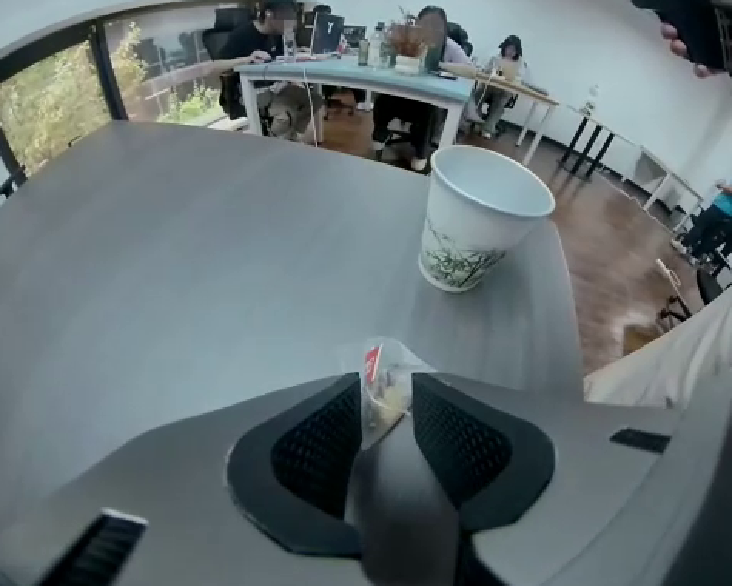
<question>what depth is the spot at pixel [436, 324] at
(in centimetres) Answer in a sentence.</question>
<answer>The distance from the camera to the spot at pixel [436, 324] is 16.5 centimetres.</answer>
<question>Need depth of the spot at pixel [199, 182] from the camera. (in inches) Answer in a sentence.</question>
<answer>From the lens, the spot at pixel [199, 182] is about 9.6 inches away.</answer>
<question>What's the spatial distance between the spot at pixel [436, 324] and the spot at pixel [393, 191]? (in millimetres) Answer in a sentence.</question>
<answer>The spot at pixel [393, 191] lies at a distance from the spot at pixel [436, 324] of about 166 millimetres.</answer>
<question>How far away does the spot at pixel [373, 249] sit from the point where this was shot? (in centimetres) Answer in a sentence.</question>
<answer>The z-distance from the camera to the spot at pixel [373, 249] is 20.1 centimetres.</answer>
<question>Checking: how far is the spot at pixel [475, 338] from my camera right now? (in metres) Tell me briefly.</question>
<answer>The depth of the spot at pixel [475, 338] is 0.160 metres.</answer>
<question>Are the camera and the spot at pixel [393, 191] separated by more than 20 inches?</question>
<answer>nope</answer>
